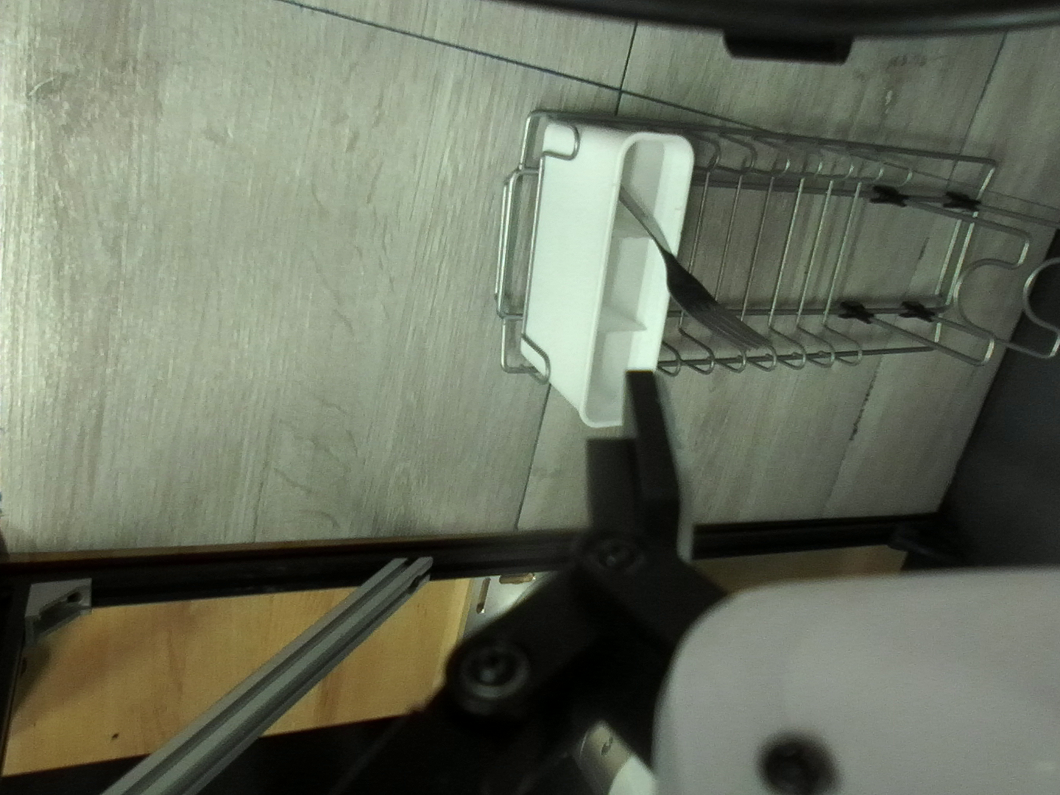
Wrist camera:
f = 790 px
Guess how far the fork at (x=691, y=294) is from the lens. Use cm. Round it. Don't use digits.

forty centimetres

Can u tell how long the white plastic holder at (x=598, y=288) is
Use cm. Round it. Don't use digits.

fifteen centimetres

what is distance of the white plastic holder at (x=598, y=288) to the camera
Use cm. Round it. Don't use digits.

forty centimetres

